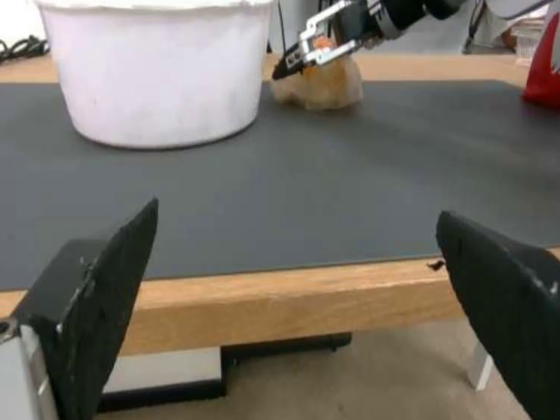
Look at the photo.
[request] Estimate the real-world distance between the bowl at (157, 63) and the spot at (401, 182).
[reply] The 3D distance between the bowl at (157, 63) and the spot at (401, 182) comes to 8.3 inches.
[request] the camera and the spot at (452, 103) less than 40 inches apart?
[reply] Yes
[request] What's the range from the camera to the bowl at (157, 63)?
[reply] Measured from the camera, the bowl at (157, 63) is 11.4 inches away.
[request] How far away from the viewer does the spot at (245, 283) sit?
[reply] The spot at (245, 283) has a depth from the camera of 8.0 inches.
